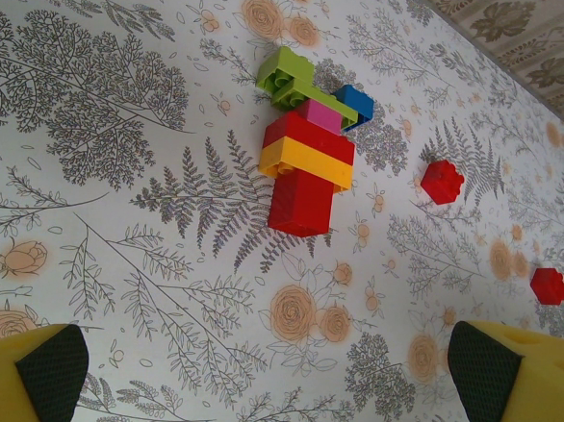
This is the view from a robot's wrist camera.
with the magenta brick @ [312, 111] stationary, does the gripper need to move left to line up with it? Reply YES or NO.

NO

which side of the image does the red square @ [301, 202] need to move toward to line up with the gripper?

left

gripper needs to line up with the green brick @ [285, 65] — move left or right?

right

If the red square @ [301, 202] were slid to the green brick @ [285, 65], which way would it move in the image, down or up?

up

